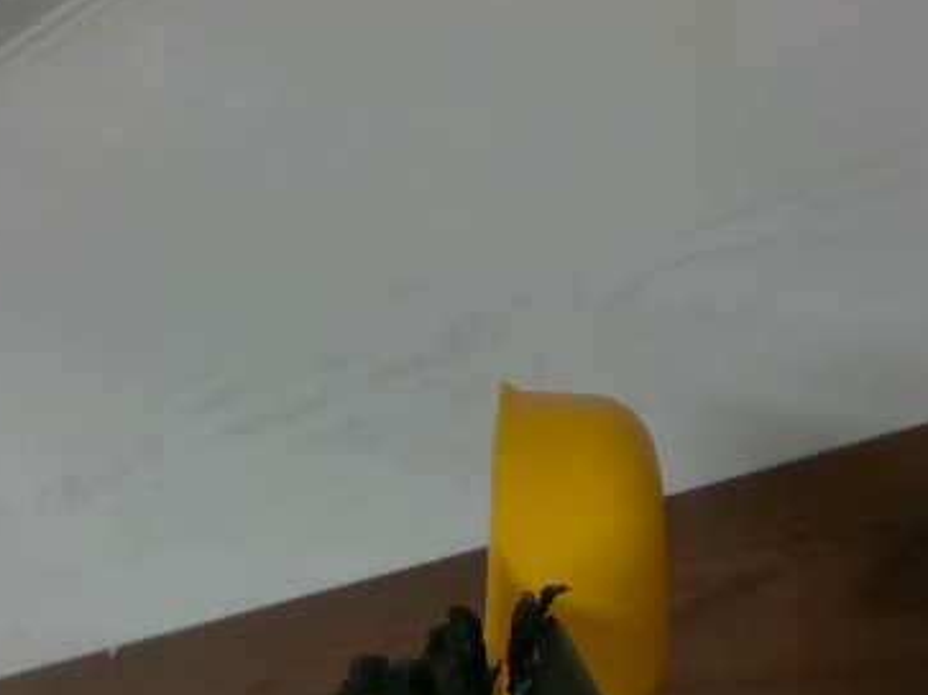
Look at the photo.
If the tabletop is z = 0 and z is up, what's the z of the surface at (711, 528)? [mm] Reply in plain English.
Measured up from the tabletop, the surface at (711, 528) is at 0 mm.
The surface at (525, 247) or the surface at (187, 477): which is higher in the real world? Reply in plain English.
Of the surface at (525, 247) and the surface at (187, 477), the surface at (525, 247) is higher.
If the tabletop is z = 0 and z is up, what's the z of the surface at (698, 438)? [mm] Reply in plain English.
Measured up from the tabletop, the surface at (698, 438) is at 36 mm.
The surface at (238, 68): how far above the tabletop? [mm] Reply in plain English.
Relative to the tabletop, the height of the surface at (238, 68) is 306 mm.
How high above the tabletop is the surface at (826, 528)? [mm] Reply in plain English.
Relative to the tabletop, the height of the surface at (826, 528) is 0 mm.
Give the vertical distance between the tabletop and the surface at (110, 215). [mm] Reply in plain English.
The surface at (110, 215) is 280 mm above the tabletop.
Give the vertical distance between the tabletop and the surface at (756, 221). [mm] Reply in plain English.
Relative to the tabletop, the height of the surface at (756, 221) is 147 mm.
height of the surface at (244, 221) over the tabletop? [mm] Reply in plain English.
Relative to the tabletop, the height of the surface at (244, 221) is 249 mm.
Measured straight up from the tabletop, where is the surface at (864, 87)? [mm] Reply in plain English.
Relative to the tabletop, the height of the surface at (864, 87) is 185 mm.
